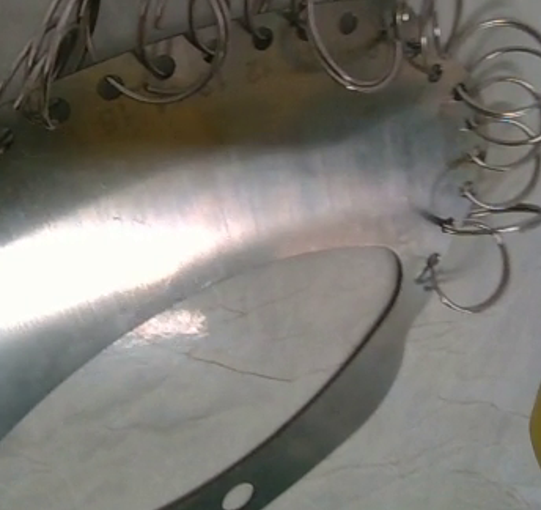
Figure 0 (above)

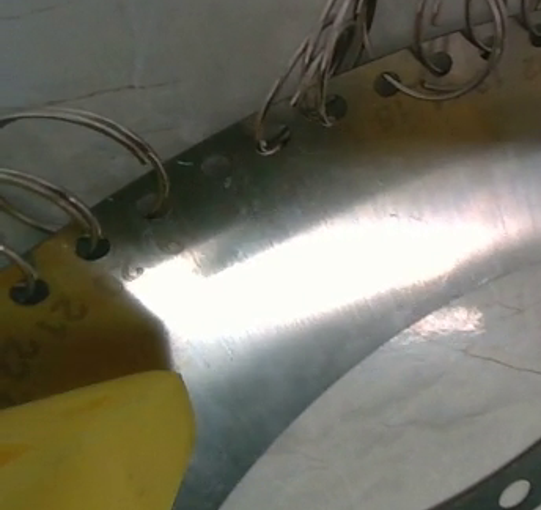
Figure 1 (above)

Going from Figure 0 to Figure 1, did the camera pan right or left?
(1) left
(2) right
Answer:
(1)
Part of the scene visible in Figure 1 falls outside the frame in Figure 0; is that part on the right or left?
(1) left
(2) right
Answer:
(1)
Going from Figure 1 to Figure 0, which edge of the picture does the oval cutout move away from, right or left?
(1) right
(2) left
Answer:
(1)
